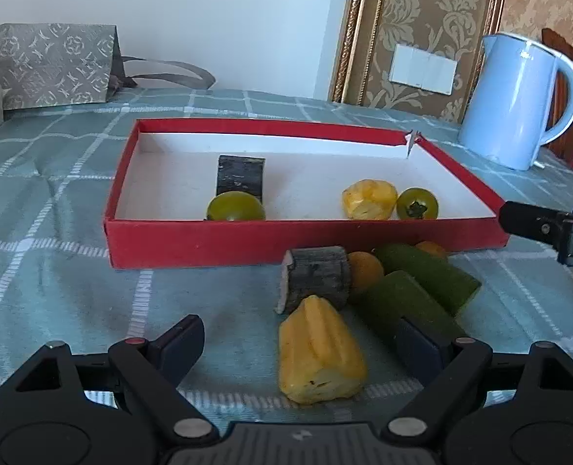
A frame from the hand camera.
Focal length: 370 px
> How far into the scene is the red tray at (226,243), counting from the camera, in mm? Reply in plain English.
Depth: 203 mm.
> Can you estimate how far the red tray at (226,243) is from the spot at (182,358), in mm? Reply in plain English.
They're about 93 mm apart.
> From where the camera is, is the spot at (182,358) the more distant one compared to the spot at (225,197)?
No.
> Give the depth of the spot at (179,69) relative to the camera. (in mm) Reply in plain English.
About 561 mm from the camera.
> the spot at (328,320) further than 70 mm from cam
Yes.
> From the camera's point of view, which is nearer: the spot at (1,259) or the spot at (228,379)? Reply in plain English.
The spot at (228,379) is closer to the camera.
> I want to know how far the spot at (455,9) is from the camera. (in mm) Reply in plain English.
It's about 674 mm away.
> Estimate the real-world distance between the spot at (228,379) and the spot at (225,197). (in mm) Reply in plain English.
The distance is about 113 mm.
